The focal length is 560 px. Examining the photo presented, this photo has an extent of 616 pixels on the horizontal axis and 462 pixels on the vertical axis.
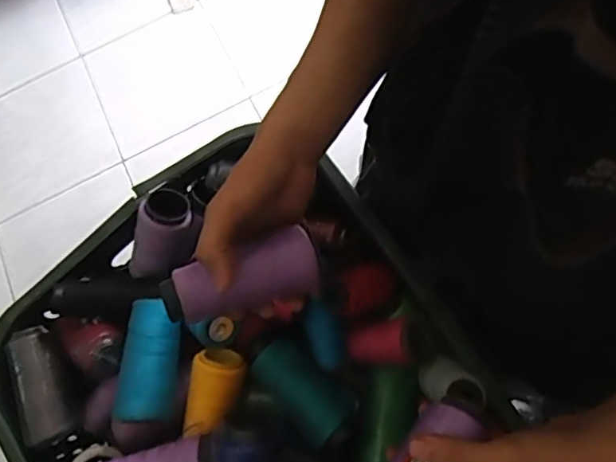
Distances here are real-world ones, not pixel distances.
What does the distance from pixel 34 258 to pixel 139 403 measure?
1.164m

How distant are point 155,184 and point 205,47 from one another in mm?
1197

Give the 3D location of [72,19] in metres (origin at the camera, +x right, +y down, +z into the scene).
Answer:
(-0.723, -0.650, 1.699)

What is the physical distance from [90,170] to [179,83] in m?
0.360

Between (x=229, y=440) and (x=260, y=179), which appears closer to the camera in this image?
(x=260, y=179)

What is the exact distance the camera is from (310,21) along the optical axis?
66.74 inches

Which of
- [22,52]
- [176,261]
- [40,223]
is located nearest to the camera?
[176,261]

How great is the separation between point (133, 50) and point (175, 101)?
0.759 ft

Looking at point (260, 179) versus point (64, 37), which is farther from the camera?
point (64, 37)

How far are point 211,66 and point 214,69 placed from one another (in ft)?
0.055

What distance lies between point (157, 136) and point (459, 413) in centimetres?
139.7

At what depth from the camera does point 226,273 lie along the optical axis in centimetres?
38.5

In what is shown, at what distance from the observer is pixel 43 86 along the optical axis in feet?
5.478

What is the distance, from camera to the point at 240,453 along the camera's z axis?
0.457 meters

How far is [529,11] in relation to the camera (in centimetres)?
23.9

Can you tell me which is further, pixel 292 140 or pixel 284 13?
pixel 284 13

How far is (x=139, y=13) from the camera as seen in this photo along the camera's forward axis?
169.8cm

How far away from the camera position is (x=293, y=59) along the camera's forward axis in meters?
1.620

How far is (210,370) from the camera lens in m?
0.522

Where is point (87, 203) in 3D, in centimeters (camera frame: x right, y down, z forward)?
(-60.2, -7.7, 154.3)

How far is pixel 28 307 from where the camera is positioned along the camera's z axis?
58.5 cm

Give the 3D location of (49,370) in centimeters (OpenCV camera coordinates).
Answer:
(-25.5, 13.7, 57.0)

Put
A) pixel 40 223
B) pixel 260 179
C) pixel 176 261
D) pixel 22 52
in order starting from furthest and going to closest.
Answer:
pixel 22 52 → pixel 40 223 → pixel 176 261 → pixel 260 179
